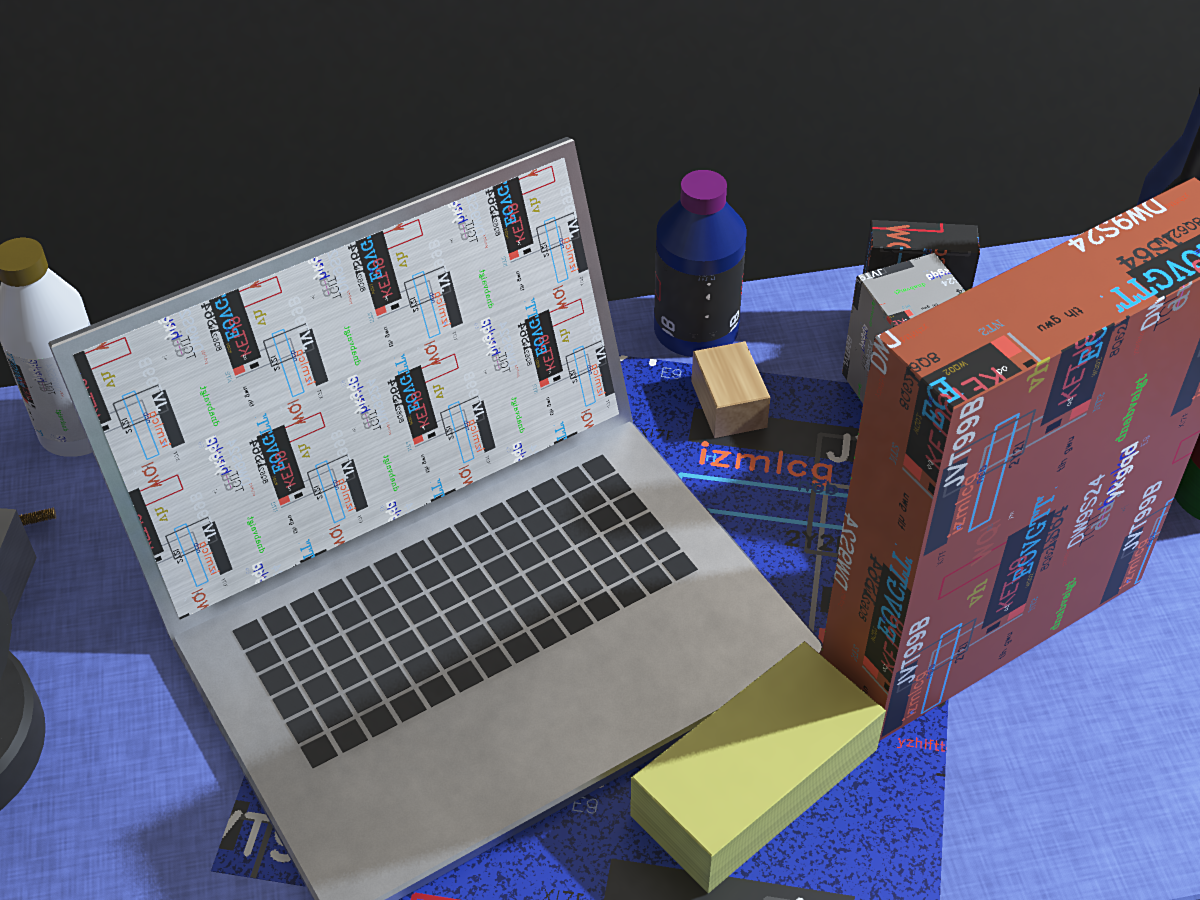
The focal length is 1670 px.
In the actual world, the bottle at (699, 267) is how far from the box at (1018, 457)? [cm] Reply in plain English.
The distance from the bottle at (699, 267) to the box at (1018, 457) is 34.2 cm.
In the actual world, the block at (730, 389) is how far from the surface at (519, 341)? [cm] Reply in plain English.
The distance from the block at (730, 389) to the surface at (519, 341) is 15.3 cm.
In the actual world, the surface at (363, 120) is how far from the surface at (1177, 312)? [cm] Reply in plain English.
The distance from the surface at (363, 120) to the surface at (1177, 312) is 79.5 cm.
